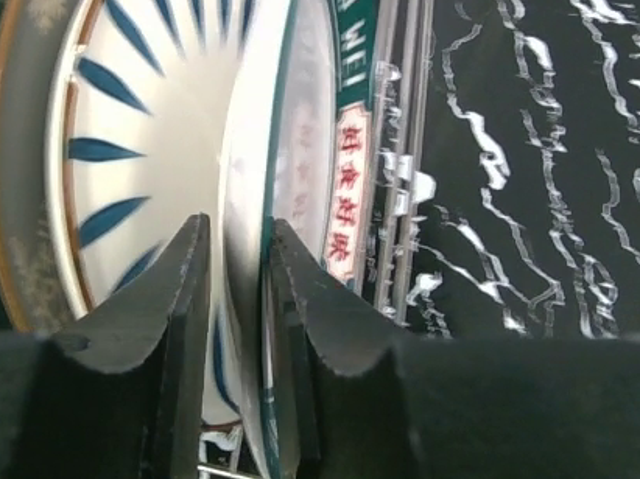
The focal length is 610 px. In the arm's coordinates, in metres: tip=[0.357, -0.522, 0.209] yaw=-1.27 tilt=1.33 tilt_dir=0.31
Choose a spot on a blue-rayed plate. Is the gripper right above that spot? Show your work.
Blue-rayed plate: at (151, 52)
Spot straight below the gripper: (253, 356)
Offset right in the picture ≈ -0.035 m
Offset up in the picture ≈ 0.080 m
Picture right, in the arm's axes = (cos(yaw), sin(yaw)) = (cos(-1.27), sin(-1.27)) = (0.296, -0.955)
Picture up, in the arm's axes = (-sin(yaw), cos(yaw)) = (0.955, 0.296)
Move = offset right × picture right + offset up × picture up = -0.035 × (0.296, -0.955) + 0.080 × (0.955, 0.296) = (0.066, 0.057) m
Target = tip + move = (0.357, -0.522) + (0.066, 0.057) = (0.423, -0.465) m
Length of the move = √(0.066² + 0.057²) = 0.087 m
Lined up (within 0.02 m)? 0.087 ≥ 0.02, so no
